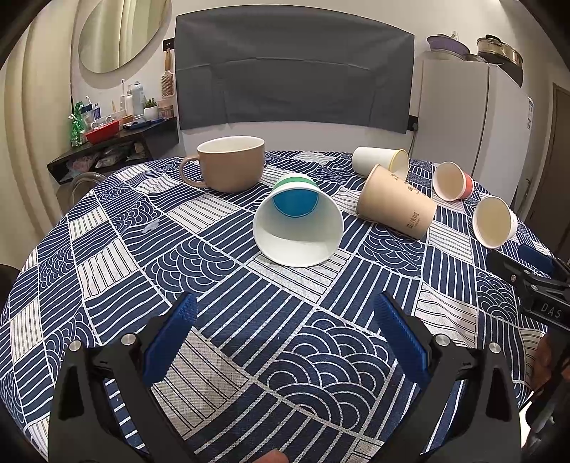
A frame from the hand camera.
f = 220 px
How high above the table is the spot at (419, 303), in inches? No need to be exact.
around 0 inches
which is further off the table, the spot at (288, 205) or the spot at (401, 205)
the spot at (401, 205)
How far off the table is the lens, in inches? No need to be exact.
around 6 inches
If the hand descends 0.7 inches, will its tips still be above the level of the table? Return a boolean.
true
